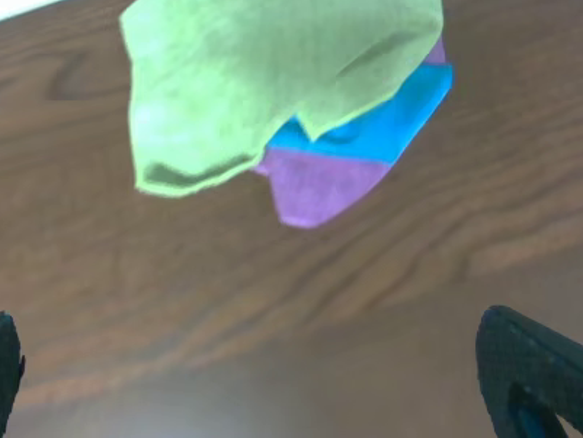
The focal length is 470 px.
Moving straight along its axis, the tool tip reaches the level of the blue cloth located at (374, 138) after 25 centimetres.
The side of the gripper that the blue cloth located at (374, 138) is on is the right.
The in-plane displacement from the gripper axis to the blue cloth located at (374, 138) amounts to 10 centimetres right and 5 centimetres down.
